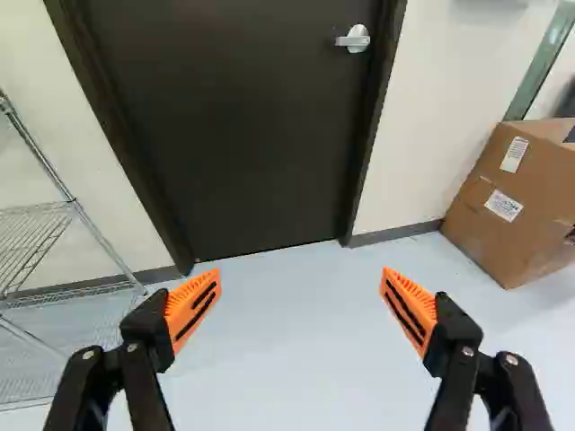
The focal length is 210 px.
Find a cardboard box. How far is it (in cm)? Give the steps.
Location: (490, 239)
Edges: (507, 121), (507, 288)
Apparent size = 288 - 121 = 167 px
True size ≈ 83.4 cm
Distance from the camera = focal length × true size / apparent size = 210 × 83.4 / 167 = 104.9 cm
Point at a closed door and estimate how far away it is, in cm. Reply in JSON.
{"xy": [234, 135], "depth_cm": 86.1}
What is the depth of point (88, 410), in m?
0.083
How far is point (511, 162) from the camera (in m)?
1.004
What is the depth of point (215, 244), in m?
1.177
